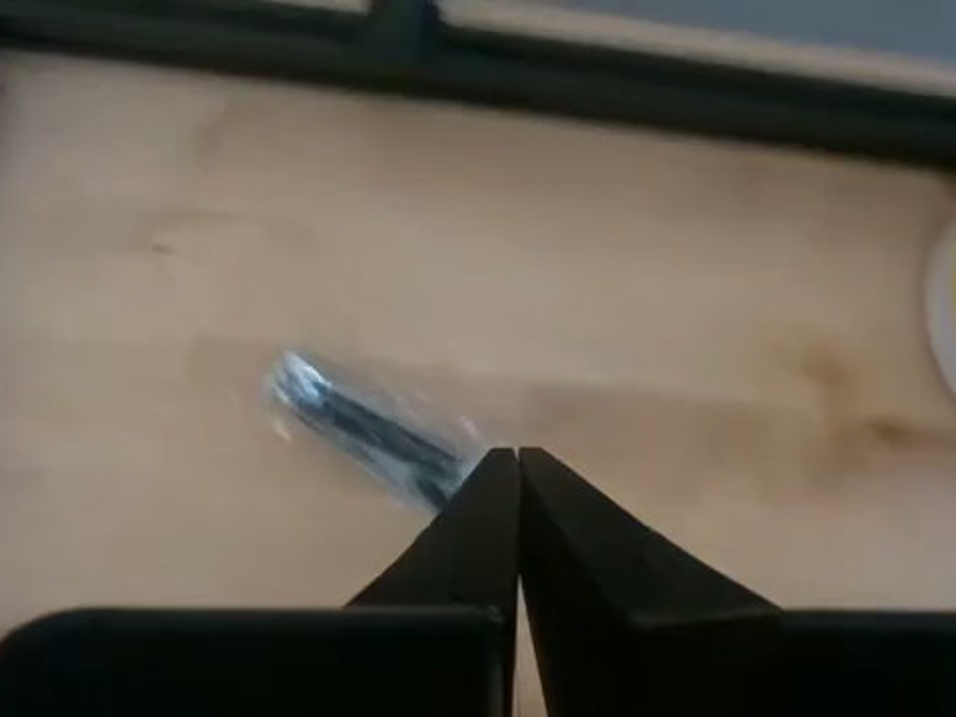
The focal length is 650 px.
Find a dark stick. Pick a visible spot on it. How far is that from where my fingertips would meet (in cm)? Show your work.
Where the fingertips would meet: pixel (526, 477), depth: about 11.0 cm
Dark stick: pixel (359, 423), depth: about 20.8 cm
Ahead = object depth - fingertip depth = 20.8 - 11.0 = 9.8 cm
Right of the fingertips: about -4.5 cm
Down from the fingertips: about 0.0 cm
Distance = sqrt(ahead^2 + right^2 + down^2) = sqrt(9.8^2 + (-4.5)^2 + 0.0^2) = 10.8 cm
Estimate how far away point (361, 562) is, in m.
0.201
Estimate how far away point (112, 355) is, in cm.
20.9
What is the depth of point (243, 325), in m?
0.213
